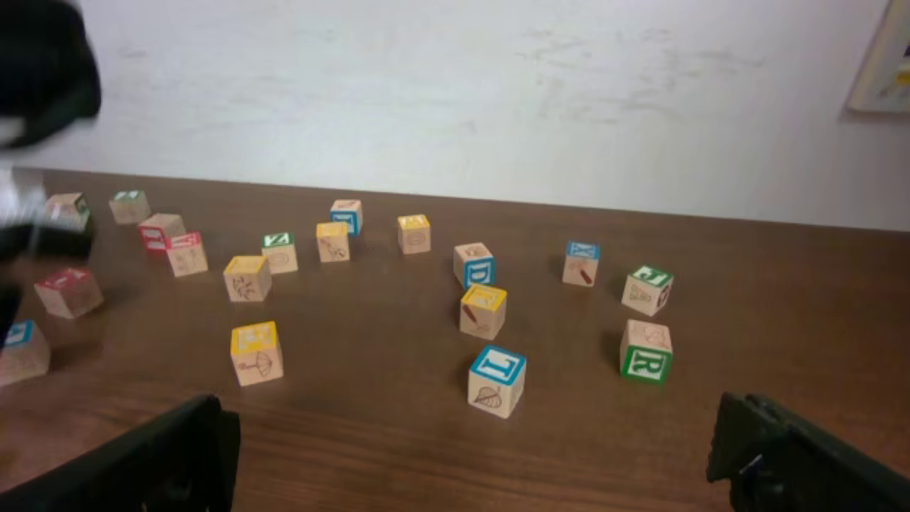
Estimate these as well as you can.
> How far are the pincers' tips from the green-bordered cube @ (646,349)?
27.9 cm
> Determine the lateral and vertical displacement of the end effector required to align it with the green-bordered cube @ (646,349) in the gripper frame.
14.0 cm right and 12.9 cm down
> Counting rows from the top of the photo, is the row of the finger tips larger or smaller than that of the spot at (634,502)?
smaller
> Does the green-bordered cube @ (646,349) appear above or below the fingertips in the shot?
above
